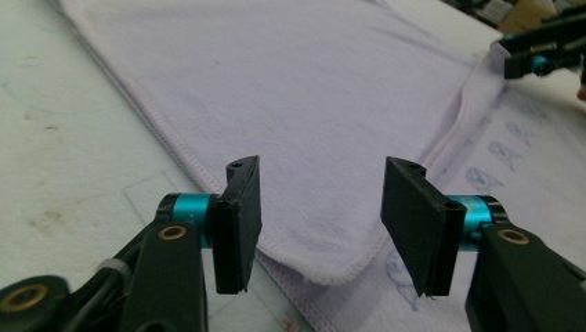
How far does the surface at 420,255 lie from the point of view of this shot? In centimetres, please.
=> About 8.0 centimeters
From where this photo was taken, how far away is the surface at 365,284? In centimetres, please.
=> About 13.8 centimeters
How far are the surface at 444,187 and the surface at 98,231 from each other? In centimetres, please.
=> About 19.1 centimeters
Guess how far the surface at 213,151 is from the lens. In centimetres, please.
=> About 16.7 centimeters
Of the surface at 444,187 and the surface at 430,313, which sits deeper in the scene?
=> The surface at 444,187
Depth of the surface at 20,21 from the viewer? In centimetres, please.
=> About 20.1 centimeters
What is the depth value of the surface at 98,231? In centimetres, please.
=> About 12.3 centimeters
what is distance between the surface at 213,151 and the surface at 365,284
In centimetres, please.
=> About 10.4 centimeters
